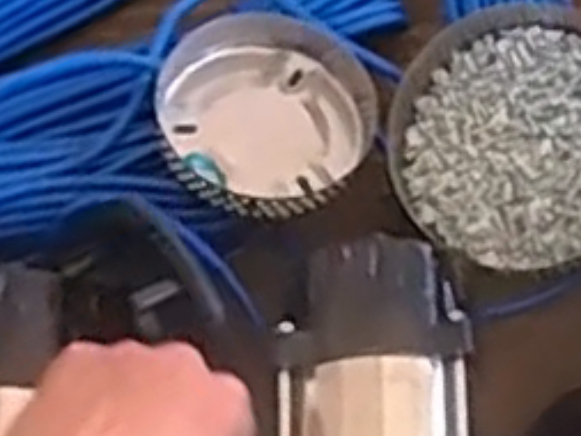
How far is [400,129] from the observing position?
0.690m

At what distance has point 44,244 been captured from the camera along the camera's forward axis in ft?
2.286

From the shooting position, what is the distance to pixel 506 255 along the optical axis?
0.670m

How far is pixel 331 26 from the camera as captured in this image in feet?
2.411

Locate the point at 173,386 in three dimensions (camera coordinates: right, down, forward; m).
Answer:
(-0.045, 0.066, 0.552)

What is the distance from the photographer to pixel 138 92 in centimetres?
72.5

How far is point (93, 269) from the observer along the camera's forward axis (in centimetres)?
66.9

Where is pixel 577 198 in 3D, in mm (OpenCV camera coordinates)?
(143, -9, 662)

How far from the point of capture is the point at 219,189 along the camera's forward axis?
2.178 ft

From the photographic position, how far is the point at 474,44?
0.698 metres

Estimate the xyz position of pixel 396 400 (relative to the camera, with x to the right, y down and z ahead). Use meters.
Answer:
(0.045, 0.076, 0.567)

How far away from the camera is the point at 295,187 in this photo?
662 mm

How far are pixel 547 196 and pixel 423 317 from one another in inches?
5.17
